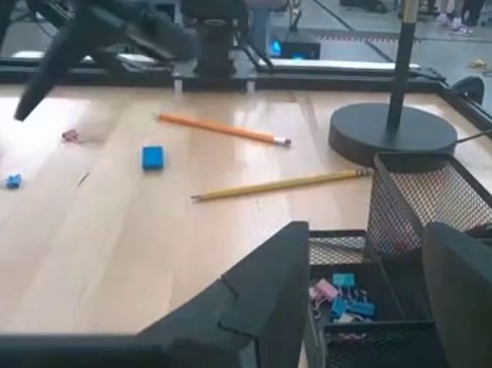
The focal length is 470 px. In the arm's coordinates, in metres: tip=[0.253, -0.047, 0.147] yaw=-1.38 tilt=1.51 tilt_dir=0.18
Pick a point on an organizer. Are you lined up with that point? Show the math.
Organizer: at (362, 284)
Going straight down, the gripper lands: below the picture
Offset right in the picture ~ 0.036 m
Offset up in the picture ~ 0.185 m
Picture right, in the arm's axes = (cos(yaw), sin(yaw)) = (cos(-1.38), sin(-1.38)) = (0.190, -0.982)
Picture up, in the arm's axes = (-sin(yaw), cos(yaw)) = (0.982, 0.190)
Move = offset right * picture right + offset up * picture up = 0.036 * (0.190, -0.982) + 0.185 * (0.982, 0.190) = (0.189, 0.000) m
Target = tip + move = (0.253, -0.047) + (0.189, 0.000) = (0.442, -0.047) m
Length of the move = sqrt(0.189**2 + 0.000**2) = 0.189 m
Lined up (within 0.02 m)? 0.189 >= 0.02, so no
